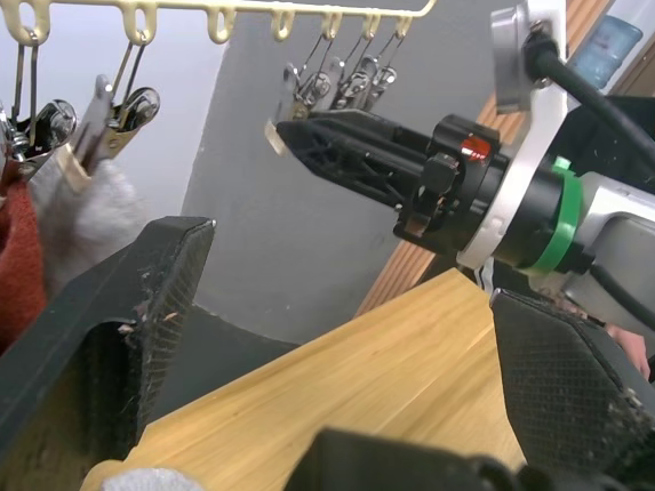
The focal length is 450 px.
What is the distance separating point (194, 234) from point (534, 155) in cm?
14.8

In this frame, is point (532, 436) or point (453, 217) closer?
point (532, 436)

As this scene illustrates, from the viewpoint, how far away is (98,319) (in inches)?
2.39

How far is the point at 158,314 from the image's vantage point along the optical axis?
0.065 meters

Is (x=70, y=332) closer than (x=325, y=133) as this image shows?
Yes

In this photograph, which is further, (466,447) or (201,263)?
(466,447)

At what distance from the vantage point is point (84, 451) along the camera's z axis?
6.3 centimetres

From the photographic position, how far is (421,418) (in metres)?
0.367

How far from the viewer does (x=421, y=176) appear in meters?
0.181

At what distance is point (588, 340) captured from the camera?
7.5 cm

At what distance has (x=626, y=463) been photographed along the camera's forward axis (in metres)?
0.061

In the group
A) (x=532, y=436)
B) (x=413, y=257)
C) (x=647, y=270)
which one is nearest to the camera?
(x=532, y=436)

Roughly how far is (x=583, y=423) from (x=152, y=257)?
7.4cm

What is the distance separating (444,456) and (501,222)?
158 millimetres

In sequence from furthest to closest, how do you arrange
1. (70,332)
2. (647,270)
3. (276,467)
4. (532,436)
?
1. (276,467)
2. (647,270)
3. (532,436)
4. (70,332)

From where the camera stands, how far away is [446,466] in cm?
4.0

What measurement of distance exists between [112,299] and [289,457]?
0.275 metres

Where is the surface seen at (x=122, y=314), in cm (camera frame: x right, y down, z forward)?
(-2.8, 1.0, 6.2)

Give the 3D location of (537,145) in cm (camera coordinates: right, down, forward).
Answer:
(8.4, -4.0, 17.8)

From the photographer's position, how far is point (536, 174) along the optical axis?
0.184m

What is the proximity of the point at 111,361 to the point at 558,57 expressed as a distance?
0.537 ft

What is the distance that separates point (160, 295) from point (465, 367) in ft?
1.350

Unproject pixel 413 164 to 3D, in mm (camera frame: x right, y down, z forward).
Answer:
(35, -33, 185)
